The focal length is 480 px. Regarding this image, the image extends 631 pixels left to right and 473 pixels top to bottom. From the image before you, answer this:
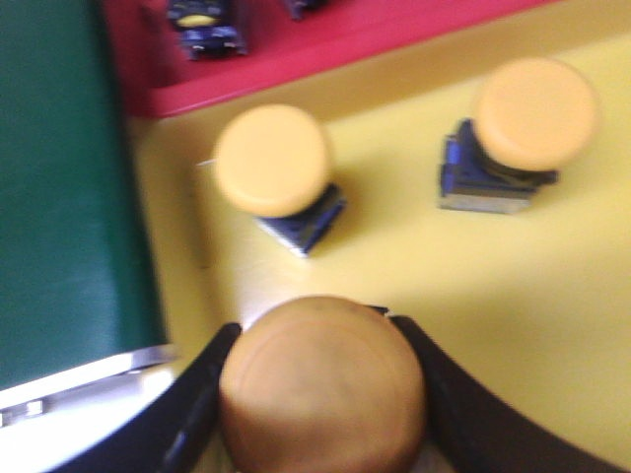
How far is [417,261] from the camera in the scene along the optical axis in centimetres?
22.0

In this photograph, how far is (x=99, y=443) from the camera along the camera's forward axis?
6.9 cm

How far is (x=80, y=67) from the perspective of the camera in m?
0.177

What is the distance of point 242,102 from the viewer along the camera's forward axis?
21.4 centimetres

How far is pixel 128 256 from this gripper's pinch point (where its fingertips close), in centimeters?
8.1

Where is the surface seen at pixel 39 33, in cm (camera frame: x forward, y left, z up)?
(18.1, 10.1, 7.1)

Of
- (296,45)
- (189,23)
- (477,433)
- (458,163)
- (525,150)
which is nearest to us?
(477,433)

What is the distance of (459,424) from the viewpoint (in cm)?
7.1

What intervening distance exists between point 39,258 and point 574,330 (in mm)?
209

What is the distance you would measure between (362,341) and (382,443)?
0.016m

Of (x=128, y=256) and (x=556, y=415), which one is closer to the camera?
(x=128, y=256)

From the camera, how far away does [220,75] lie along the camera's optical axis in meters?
0.214

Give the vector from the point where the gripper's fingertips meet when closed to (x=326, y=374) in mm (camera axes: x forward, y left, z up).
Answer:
(-37, 1, 7)

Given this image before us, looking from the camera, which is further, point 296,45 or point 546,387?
point 296,45

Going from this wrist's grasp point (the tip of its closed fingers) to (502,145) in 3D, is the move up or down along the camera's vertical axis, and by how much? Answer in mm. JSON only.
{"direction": "up", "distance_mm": 57}

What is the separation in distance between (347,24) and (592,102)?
0.134 meters

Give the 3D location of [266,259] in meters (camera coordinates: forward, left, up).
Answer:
(0.225, 0.021, -0.016)

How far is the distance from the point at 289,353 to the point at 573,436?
0.564 feet

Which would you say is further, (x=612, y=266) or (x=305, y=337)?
(x=612, y=266)

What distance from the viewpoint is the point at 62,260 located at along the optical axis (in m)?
0.160

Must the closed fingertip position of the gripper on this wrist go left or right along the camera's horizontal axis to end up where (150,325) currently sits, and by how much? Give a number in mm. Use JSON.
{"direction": "left", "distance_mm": 55}

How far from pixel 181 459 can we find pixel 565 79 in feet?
0.506

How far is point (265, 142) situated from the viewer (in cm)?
15.5

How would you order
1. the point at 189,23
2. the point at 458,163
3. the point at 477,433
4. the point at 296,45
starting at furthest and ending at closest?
1. the point at 296,45
2. the point at 189,23
3. the point at 458,163
4. the point at 477,433

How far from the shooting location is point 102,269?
15.9 cm

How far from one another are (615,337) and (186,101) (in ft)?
0.683

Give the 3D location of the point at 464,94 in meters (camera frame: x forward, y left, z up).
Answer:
(0.237, -0.074, 0.064)
